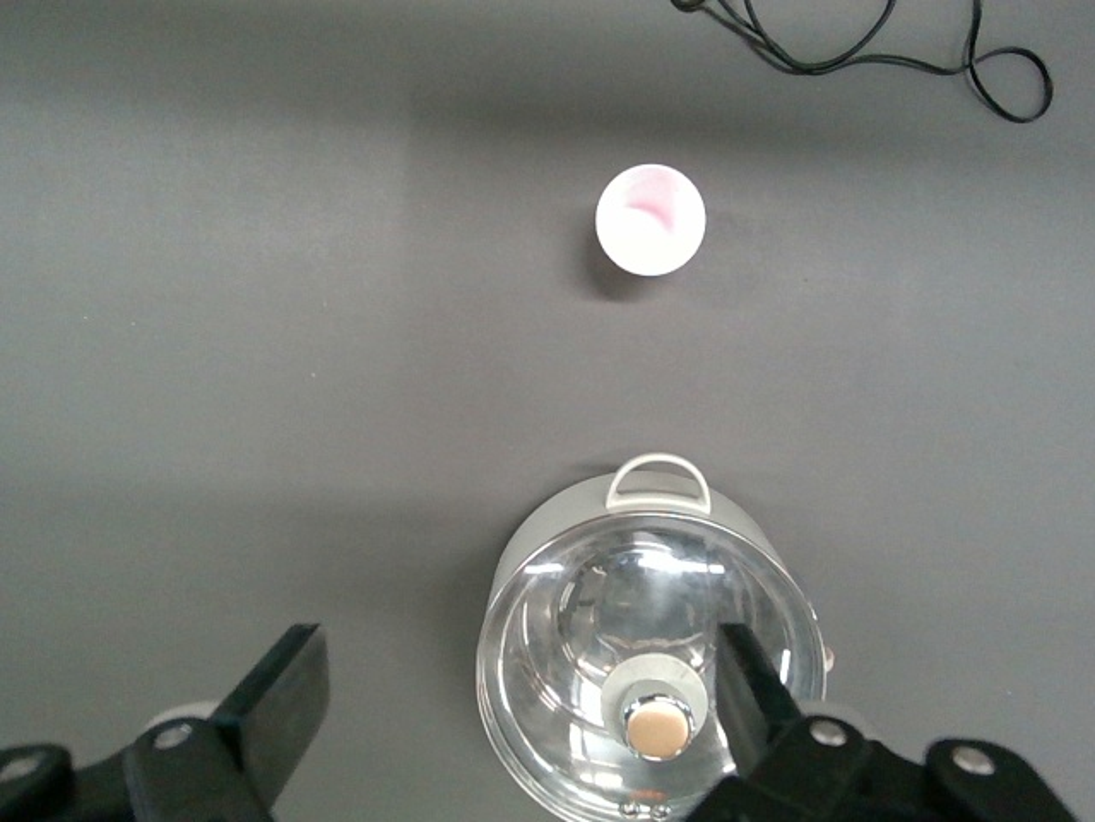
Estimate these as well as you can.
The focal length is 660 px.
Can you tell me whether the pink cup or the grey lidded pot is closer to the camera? grey lidded pot
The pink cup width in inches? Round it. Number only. 3
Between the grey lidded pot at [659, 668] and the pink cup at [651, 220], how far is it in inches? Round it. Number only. 13
